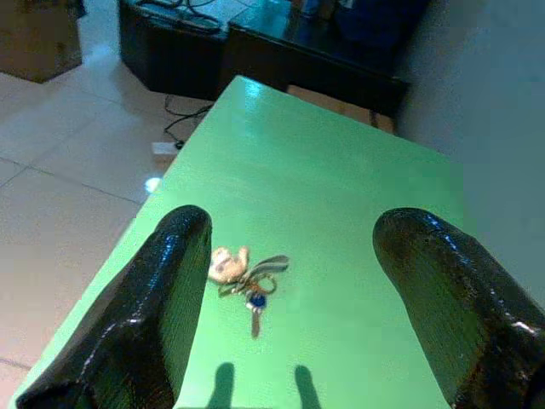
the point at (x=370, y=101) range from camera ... 0.925 m
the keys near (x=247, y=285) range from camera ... 0.319 m
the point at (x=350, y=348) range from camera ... 0.305 m
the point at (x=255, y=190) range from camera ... 0.424 m
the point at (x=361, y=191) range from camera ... 0.482 m
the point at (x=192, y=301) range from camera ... 0.082 m
